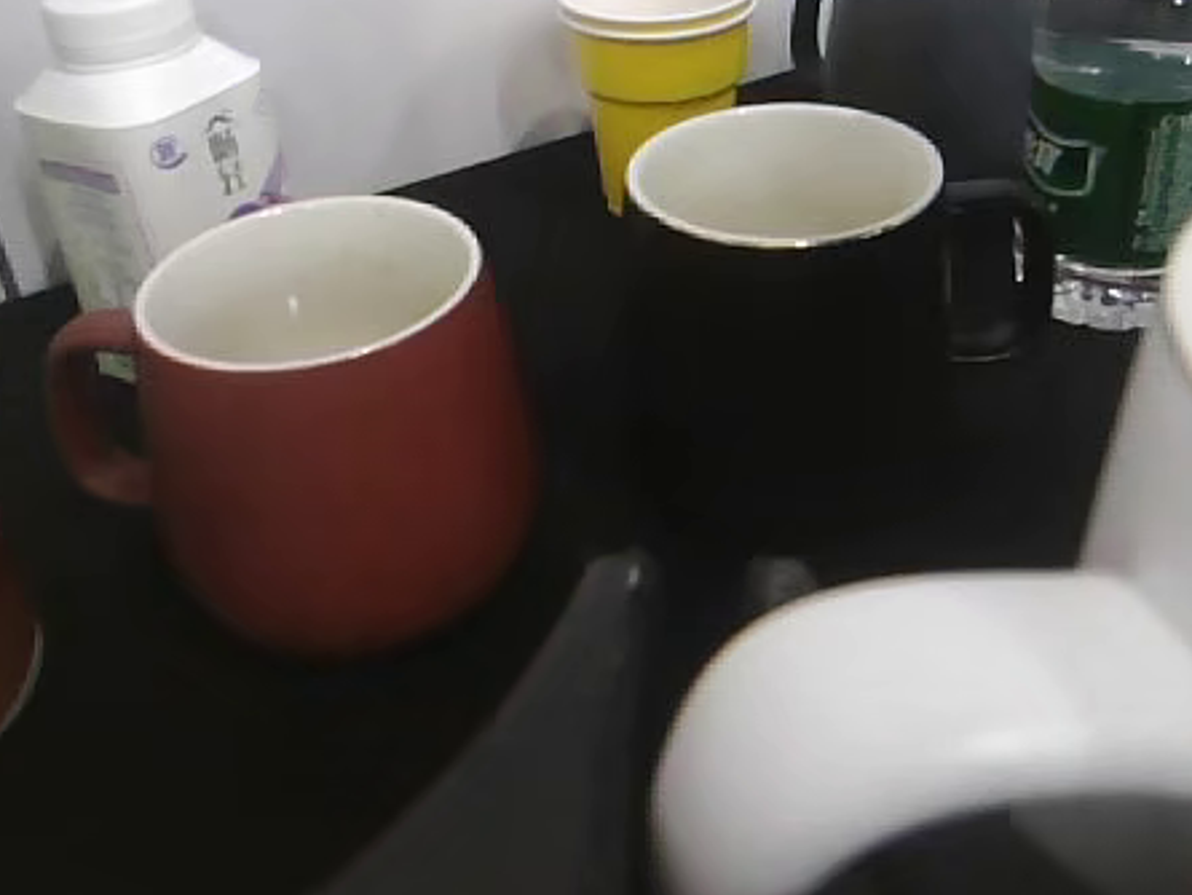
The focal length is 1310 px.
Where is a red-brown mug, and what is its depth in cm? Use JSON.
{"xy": [320, 414], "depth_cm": 27.1}
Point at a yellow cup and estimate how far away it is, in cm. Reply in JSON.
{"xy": [657, 52], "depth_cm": 45.4}
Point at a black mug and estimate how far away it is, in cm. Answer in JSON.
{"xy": [788, 293], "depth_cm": 30.4}
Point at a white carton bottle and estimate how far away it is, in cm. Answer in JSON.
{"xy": [145, 121], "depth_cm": 35.9}
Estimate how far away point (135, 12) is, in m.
0.360
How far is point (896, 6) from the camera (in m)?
0.468
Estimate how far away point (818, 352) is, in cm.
30.9
